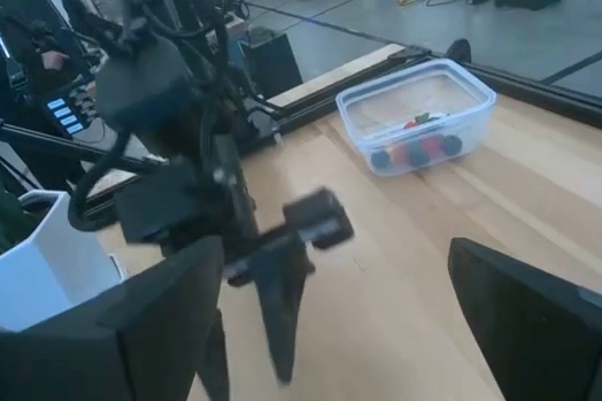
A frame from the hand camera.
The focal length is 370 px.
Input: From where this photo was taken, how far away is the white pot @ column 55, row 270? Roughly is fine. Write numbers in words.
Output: thirty-six centimetres
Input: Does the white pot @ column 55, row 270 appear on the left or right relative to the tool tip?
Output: left
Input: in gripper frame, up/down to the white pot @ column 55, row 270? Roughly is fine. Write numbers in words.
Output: down: fourteen centimetres
